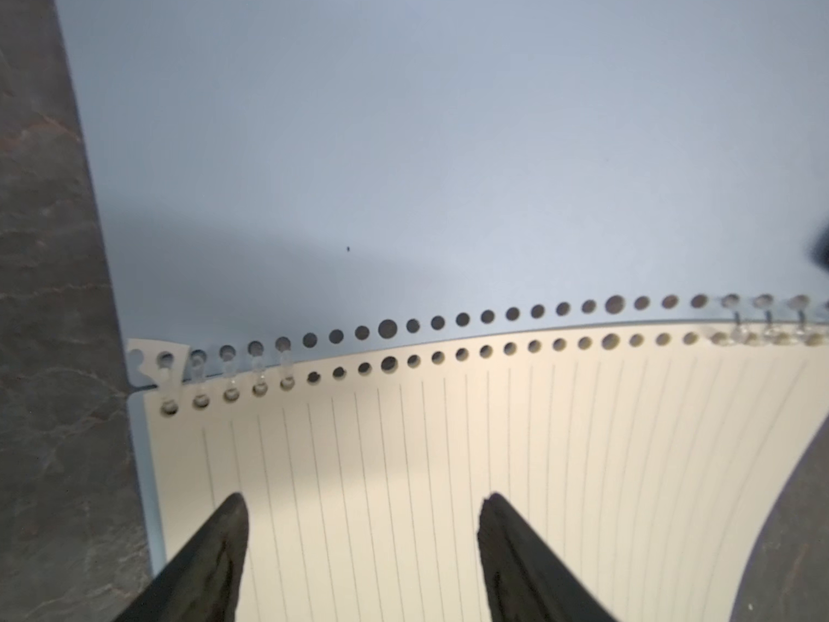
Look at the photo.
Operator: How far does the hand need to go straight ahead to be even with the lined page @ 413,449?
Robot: 41 millimeters
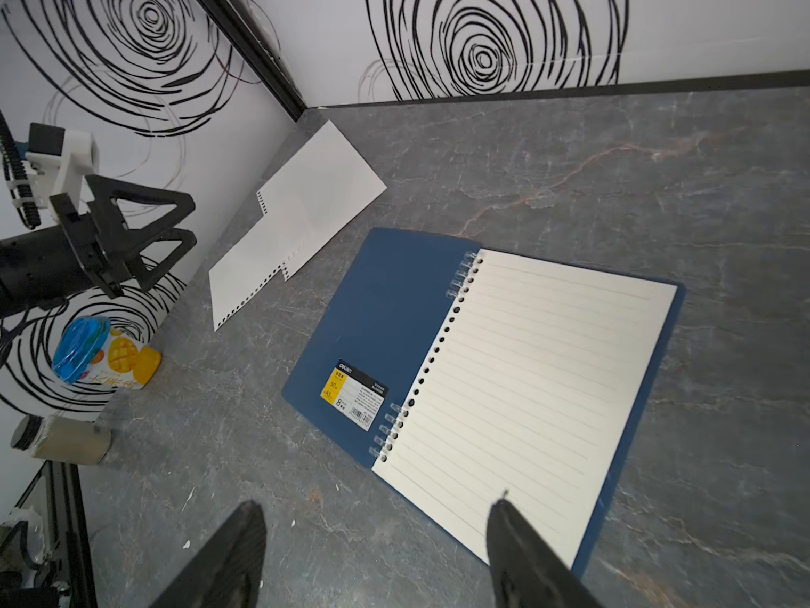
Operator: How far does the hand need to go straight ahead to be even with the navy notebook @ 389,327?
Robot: 247 millimeters
